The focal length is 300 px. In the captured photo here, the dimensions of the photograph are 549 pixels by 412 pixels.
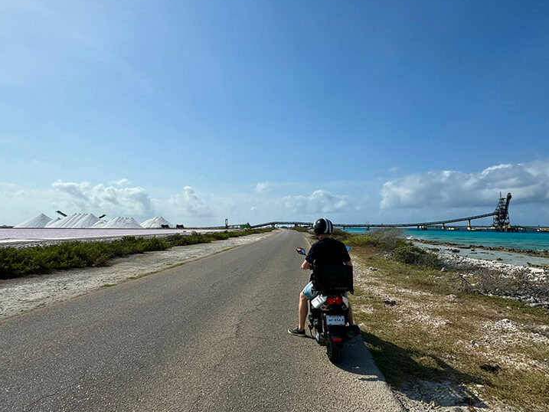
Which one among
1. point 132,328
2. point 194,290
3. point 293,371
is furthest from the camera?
point 194,290

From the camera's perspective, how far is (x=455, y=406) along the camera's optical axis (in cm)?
336

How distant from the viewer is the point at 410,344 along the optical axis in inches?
207

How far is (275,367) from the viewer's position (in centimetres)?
422

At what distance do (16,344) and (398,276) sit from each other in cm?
1227

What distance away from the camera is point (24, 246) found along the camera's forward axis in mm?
21280

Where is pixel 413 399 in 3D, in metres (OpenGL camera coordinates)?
(1.69, -2.36, -3.50)

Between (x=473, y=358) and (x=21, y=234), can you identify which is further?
(x=21, y=234)

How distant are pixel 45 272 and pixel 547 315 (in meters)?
17.2

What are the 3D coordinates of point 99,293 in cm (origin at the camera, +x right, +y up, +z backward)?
(-513, -262, -873)

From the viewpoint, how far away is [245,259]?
59.1ft

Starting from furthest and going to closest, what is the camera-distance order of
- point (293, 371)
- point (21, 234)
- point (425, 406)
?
point (21, 234)
point (293, 371)
point (425, 406)

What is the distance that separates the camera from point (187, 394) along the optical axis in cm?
347

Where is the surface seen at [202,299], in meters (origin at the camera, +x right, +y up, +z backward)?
(-1.98, -2.62, -8.18)

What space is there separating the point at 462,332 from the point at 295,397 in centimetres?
427

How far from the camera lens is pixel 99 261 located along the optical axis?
15.2 meters

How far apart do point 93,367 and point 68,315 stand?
3156 millimetres

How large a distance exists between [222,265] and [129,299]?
23.8ft

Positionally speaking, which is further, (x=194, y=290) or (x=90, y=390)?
(x=194, y=290)

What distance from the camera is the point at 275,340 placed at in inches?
208

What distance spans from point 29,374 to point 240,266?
11.2 meters

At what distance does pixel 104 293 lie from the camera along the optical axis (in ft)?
28.6
